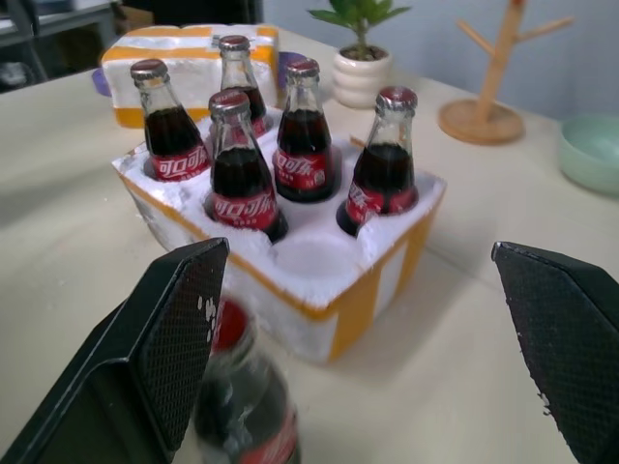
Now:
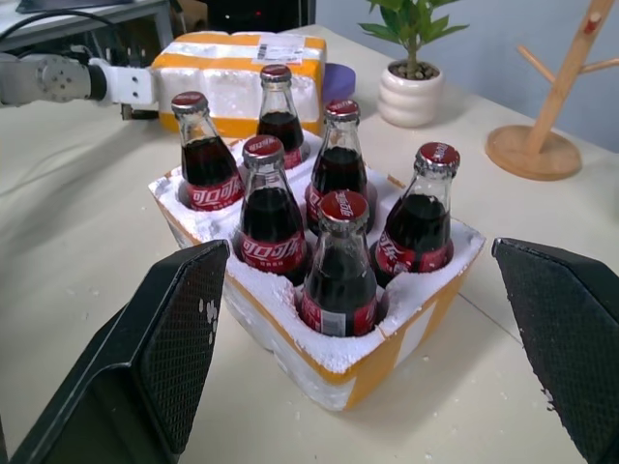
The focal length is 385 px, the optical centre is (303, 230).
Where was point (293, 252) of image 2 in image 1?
[266, 209]
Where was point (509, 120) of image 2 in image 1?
[456, 96]
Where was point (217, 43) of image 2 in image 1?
[168, 36]
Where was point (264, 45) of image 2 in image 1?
[217, 36]
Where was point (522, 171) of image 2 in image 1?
[473, 138]
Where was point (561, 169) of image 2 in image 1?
[507, 134]
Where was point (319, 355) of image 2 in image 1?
[301, 292]
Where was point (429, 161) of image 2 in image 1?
[389, 101]
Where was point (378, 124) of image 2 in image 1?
[335, 107]
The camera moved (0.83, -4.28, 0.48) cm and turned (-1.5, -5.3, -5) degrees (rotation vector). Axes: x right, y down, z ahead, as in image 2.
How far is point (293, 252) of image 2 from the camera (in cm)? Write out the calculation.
Match in image 1: (266, 209)
Lens distortion: small
Corrected for the turn = (266, 209) rotated by (1.5, 5.3, 5) degrees = (304, 197)
Disparity in y = 197 - 252 = -55 px
Pixels from centre = 197 - 230 = -33 px
Depth = (focal length * move down - pixels from centre * move ahead) / disparity = (385 * (-4.28) - (-33) * 0.48) / (-55) = (-1647.8 - (-15.84)) / (-55) = -1631.96 / (-55) = 29.7 cm
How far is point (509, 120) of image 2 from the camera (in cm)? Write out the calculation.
Match in image 1: (456, 96)
Lens distortion: small
Corrected for the turn = (456, 96) rotated by (1.5, 5.3, 5) degrees = (513, 95)
Disparity in y = 95 - 120 = -25 px
Pixels from centre = 95 - 230 = -135 px
Depth = (focal length * move down - pixels from centre * move ahead) / disparity = (385 * (-4.28) - (-135) * 0.48) / (-25) = (-1647.8 - (-64.8)) / (-25) = -1583 / (-25) = 63.3 cm
